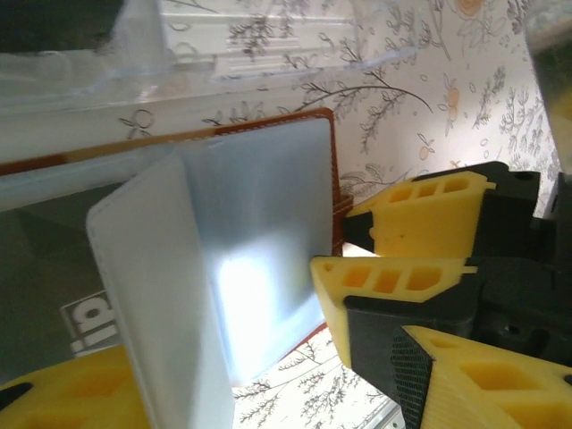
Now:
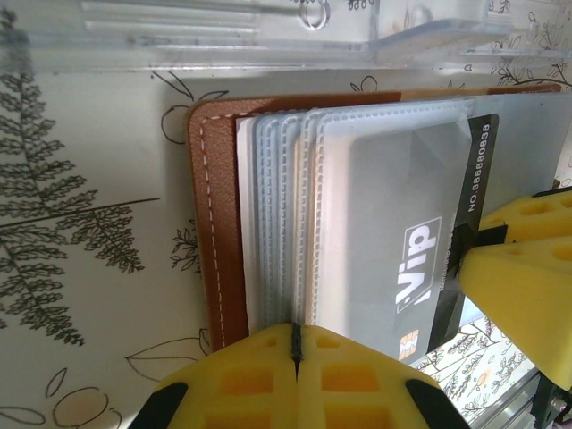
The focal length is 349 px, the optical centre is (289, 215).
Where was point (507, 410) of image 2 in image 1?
hidden
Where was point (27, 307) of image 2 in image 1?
out of view
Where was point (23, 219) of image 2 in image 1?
out of view
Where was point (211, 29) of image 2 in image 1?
out of view
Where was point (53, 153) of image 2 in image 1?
out of view
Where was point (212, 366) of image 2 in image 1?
on the gripper
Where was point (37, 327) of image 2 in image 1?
out of view
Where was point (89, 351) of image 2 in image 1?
out of view
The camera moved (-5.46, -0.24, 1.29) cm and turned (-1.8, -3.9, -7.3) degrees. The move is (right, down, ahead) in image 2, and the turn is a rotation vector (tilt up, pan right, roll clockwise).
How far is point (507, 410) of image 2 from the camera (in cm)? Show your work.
In image 1: hidden, so can't triangulate
Estimated depth ≈ 25.7 cm
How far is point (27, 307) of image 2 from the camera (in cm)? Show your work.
In image 1: out of view, so can't triangulate
Estimated depth ≈ 6.6 cm
